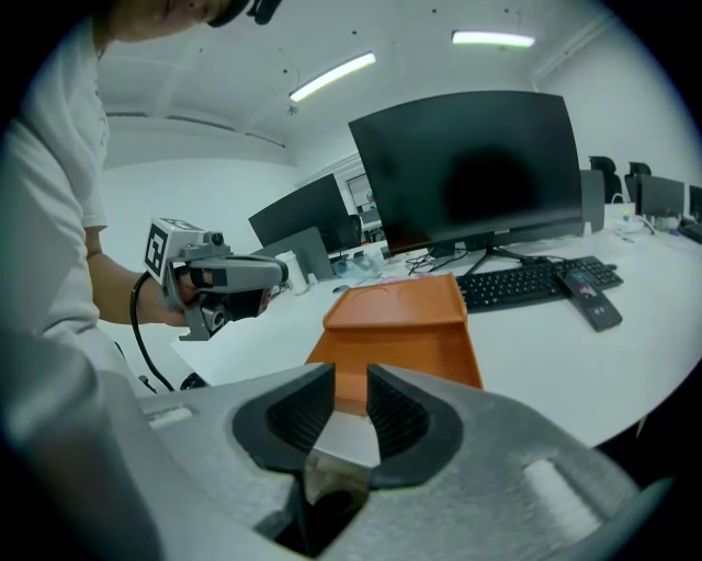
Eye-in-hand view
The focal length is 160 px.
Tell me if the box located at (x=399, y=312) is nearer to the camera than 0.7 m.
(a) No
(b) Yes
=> (b) Yes
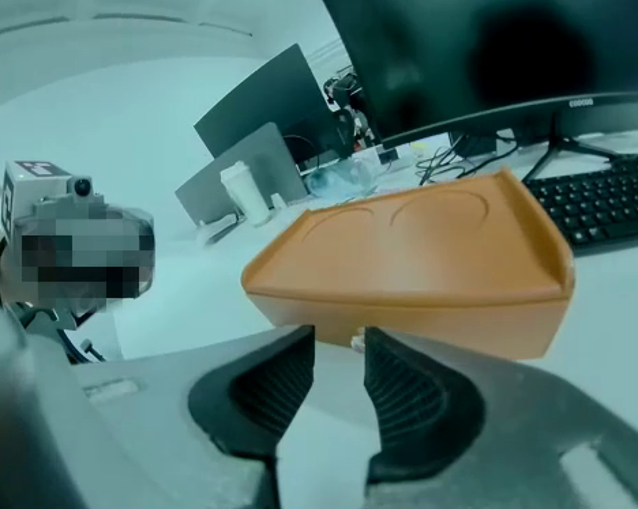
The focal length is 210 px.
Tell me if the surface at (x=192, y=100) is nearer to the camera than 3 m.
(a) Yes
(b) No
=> (a) Yes
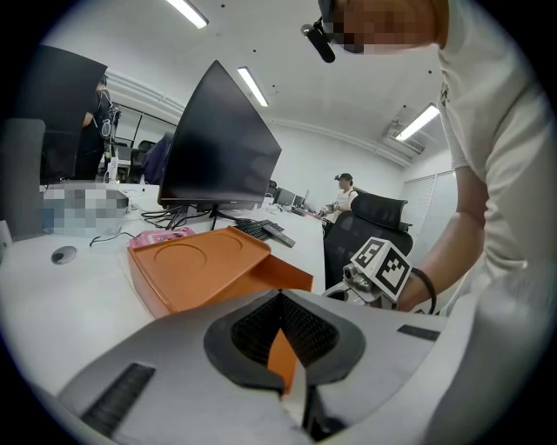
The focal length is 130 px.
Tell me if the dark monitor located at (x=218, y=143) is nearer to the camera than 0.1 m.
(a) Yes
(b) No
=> (b) No
